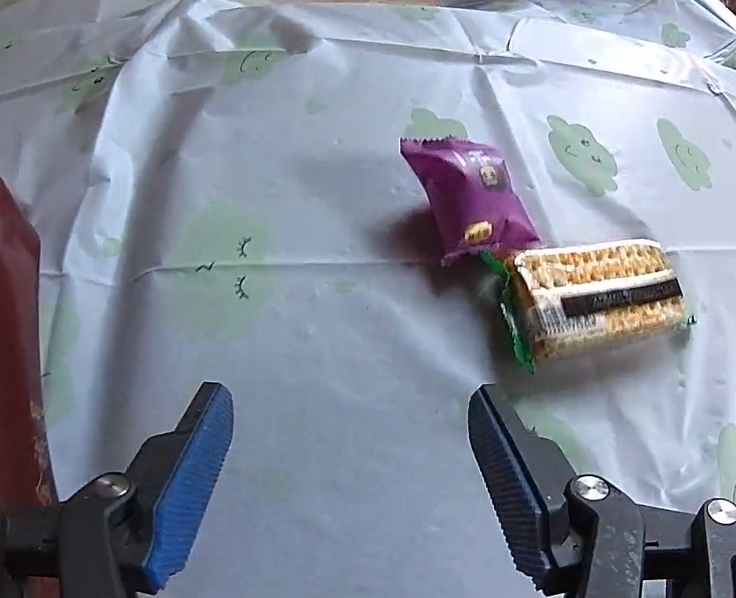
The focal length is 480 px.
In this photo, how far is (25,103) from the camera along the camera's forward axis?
252 millimetres

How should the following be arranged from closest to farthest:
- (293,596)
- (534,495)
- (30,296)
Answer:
(534,495) → (293,596) → (30,296)

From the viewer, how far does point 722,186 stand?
26.6cm

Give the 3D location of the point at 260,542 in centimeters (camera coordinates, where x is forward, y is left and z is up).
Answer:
(14.8, 3.6, -8.5)

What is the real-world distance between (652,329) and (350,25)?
0.273 metres

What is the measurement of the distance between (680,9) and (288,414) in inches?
30.50

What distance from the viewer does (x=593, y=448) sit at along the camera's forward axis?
17.5 centimetres

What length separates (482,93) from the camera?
277 mm

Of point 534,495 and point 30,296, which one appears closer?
point 534,495

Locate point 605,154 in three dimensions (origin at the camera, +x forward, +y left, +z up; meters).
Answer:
(0.264, -0.149, 0.087)

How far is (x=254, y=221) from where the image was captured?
213 millimetres

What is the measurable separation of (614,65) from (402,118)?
21.0 centimetres

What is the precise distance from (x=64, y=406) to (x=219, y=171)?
13.4 cm

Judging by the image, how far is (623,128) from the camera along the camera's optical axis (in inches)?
11.02

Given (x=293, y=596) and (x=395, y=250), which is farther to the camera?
(x=395, y=250)

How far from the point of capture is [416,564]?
5.87 inches

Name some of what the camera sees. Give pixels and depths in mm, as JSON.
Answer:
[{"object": "cracker pack", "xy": [595, 300], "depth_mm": 190}, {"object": "purple packet", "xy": [471, 199], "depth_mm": 199}]

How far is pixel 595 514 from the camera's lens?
0.070 metres
